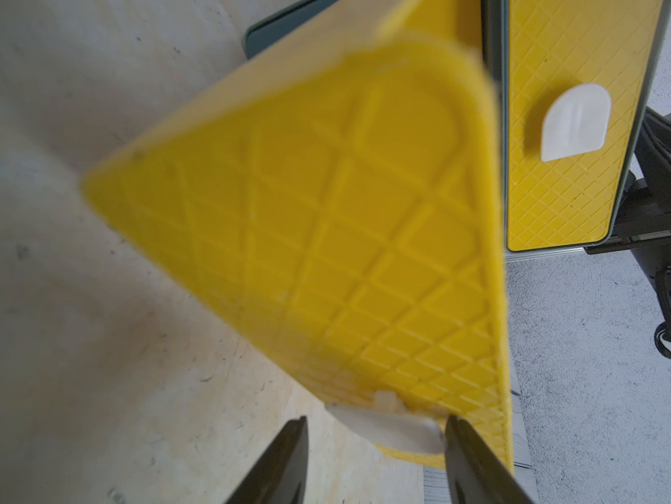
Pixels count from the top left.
Say the depth of pixel (612, 214).
Answer:
approximately 18.3 cm
I need to know: is pixel (620, 115) over 40 cm from the camera? (yes/no)
Answer:
no
Estimate depth: pixel (100, 422).
Answer:
approximately 9.7 cm
For this image, is the camera closer to pixel (568, 106) or not, when compared with pixel (304, 484)? (yes/no)
Answer:
no
depth from camera for pixel (477, 33)
Answer:
approximately 15.9 cm
